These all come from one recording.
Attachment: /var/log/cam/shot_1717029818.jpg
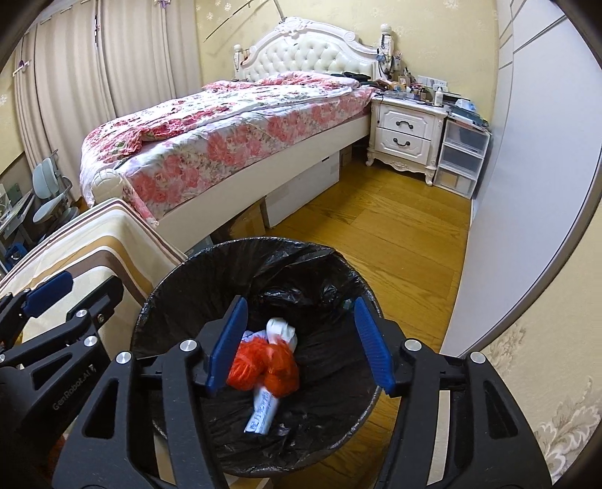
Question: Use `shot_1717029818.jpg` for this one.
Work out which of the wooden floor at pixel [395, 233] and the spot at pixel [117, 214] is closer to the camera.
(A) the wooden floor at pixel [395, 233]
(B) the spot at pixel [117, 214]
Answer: B

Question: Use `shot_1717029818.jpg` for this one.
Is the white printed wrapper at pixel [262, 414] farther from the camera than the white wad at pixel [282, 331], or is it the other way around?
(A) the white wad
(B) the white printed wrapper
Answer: A

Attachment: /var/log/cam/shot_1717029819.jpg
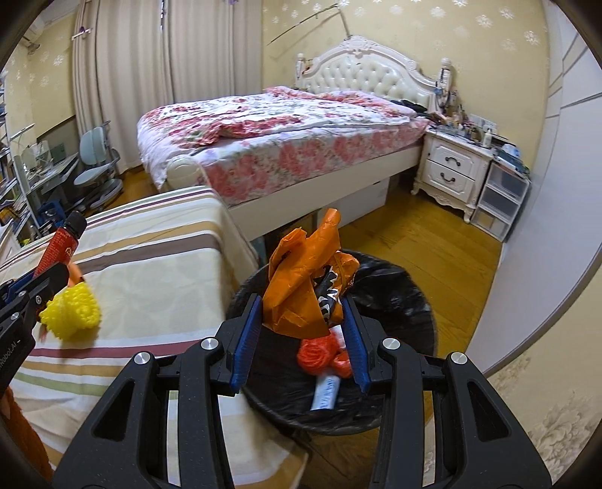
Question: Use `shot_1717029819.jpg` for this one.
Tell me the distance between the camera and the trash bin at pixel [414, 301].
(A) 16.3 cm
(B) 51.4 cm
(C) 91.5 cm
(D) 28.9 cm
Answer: D

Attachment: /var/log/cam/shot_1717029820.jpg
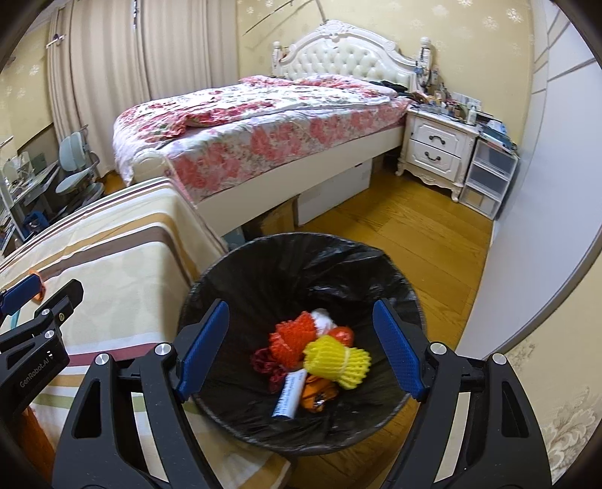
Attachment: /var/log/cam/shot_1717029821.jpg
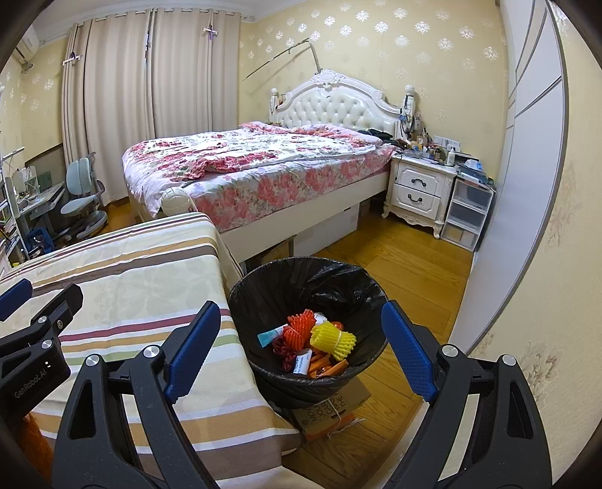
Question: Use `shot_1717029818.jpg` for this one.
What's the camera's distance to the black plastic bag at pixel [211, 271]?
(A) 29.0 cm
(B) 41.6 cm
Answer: A

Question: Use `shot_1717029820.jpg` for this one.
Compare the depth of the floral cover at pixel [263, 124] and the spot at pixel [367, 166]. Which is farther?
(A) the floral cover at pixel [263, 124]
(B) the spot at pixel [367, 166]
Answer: B

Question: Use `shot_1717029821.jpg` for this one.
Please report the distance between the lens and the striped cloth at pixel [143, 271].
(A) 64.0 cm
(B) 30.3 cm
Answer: B

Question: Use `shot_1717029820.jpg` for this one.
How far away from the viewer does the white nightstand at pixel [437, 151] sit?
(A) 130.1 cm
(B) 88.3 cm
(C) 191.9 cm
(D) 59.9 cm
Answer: A

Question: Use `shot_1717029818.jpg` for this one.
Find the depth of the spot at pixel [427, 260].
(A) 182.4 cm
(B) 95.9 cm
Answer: B

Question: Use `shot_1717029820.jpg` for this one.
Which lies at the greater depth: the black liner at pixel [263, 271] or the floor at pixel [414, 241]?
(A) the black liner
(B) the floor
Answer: B

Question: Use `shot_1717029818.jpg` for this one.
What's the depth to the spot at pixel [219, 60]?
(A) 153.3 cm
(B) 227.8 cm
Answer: B

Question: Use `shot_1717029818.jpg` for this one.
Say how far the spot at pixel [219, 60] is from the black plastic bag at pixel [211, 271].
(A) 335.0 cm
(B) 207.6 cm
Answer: A

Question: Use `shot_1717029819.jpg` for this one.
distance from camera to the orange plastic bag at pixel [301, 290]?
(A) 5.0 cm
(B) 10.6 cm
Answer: B

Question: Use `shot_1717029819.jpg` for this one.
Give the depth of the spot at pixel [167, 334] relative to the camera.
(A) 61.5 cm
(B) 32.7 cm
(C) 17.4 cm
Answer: C

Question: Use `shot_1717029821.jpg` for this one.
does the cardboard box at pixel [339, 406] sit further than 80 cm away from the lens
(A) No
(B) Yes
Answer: A

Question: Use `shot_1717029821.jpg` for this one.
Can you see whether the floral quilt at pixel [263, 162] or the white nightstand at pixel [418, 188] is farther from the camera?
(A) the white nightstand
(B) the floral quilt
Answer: A

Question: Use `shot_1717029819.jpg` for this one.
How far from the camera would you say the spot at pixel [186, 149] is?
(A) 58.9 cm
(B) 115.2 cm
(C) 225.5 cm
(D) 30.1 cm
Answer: A

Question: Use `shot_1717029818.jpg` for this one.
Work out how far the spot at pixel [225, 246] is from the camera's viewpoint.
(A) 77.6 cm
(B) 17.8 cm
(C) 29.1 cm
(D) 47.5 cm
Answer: C

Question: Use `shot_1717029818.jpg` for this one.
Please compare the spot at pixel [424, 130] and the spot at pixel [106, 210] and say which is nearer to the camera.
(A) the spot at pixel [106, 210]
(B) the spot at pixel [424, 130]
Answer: A

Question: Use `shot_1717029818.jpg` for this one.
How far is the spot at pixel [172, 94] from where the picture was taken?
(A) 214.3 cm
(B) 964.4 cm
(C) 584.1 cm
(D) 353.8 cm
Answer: A

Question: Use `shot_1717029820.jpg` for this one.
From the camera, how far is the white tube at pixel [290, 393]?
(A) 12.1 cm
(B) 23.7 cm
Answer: B

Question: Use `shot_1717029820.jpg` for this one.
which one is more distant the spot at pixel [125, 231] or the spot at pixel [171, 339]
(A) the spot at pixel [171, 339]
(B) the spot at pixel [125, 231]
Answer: B

